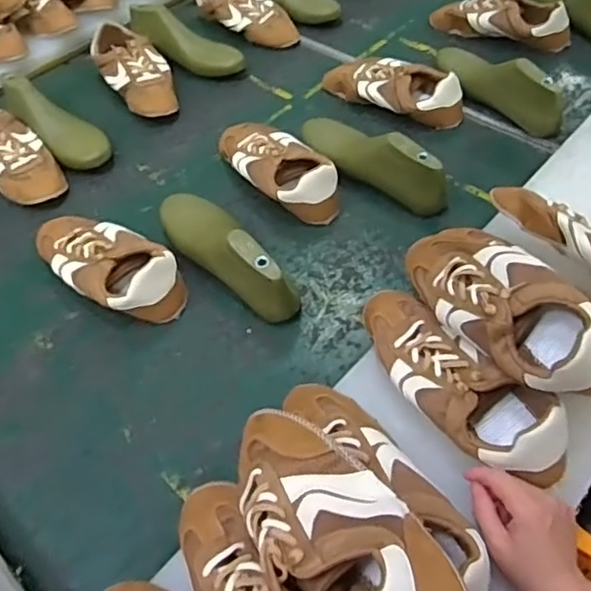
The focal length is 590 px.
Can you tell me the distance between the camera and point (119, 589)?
1.717ft

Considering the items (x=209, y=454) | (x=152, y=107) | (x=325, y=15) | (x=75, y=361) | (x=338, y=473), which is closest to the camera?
(x=338, y=473)

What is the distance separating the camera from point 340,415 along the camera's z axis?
0.558 meters

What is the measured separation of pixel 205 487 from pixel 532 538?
0.927 feet

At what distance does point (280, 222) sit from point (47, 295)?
1.040ft

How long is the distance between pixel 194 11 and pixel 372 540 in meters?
1.078

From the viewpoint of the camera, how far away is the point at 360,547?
0.418 metres

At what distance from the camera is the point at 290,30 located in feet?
3.516

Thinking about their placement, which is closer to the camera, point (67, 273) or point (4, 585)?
point (4, 585)

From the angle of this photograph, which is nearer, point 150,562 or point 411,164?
point 150,562

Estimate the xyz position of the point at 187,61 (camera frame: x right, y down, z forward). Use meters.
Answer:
(-0.192, -0.421, 1.035)

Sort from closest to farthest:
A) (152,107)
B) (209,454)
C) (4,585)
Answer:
(4,585) → (209,454) → (152,107)

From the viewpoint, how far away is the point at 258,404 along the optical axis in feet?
2.217

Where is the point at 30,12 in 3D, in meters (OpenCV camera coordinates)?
(-0.489, -0.528, 1.085)

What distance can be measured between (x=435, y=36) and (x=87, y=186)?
66.5 centimetres

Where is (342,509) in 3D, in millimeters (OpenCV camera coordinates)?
(38, 162, 469)

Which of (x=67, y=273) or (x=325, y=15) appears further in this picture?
(x=325, y=15)

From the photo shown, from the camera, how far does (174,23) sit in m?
1.026

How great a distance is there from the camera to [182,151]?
3.066 ft

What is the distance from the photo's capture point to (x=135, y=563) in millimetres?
589

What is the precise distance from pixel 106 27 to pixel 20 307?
1.833 ft

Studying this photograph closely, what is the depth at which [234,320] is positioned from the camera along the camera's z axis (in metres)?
0.736

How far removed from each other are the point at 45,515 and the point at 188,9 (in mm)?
962
